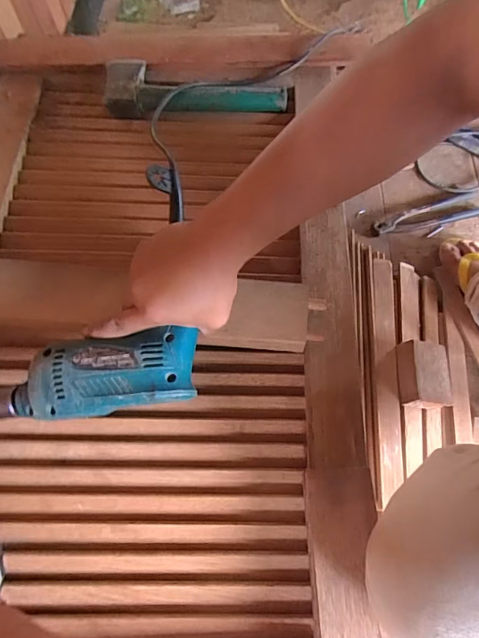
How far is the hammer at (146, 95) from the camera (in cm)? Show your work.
Opposite edges: (103, 90), (288, 90)
Real span across the line of sight ≈ 27.1 cm
Apparent span = 288 - 103 = 185 px
Focal length ≈ 420 px
Depth = focal length * real span / apparent span = 420 * 27.1 / 185 = 61.5 cm
